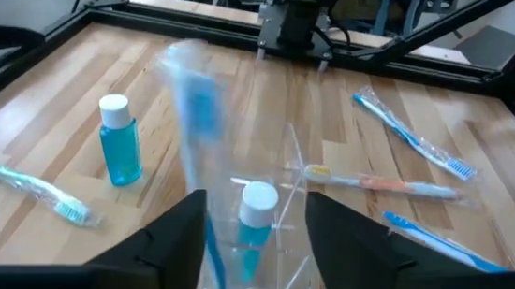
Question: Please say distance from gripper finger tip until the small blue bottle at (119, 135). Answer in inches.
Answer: about 7.3 inches

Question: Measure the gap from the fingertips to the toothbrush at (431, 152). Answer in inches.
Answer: about 14.3 inches

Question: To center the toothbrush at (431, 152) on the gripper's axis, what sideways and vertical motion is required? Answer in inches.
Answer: right: 9.5 inches, then down: 2.8 inches

